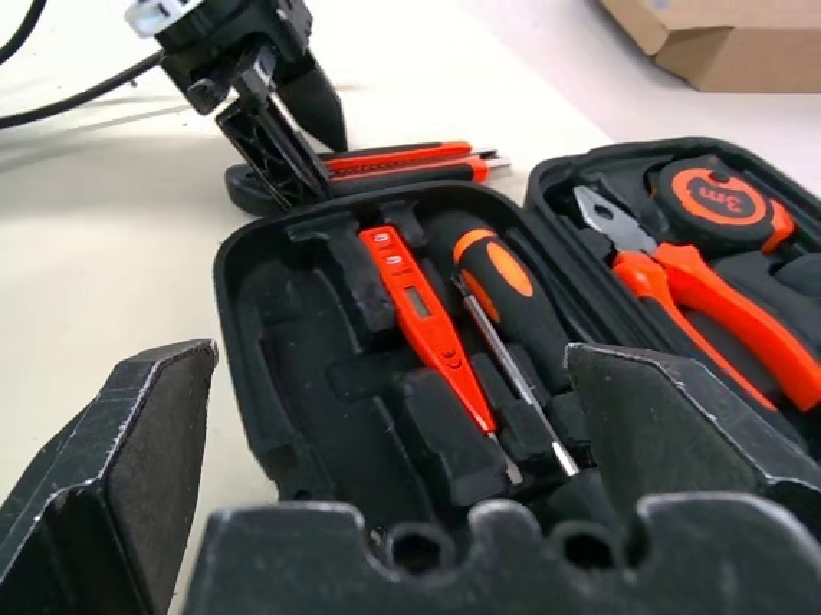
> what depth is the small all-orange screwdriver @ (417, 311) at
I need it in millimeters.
approx. 225 mm
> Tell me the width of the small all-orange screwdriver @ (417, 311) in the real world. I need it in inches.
approx. 0.8 in
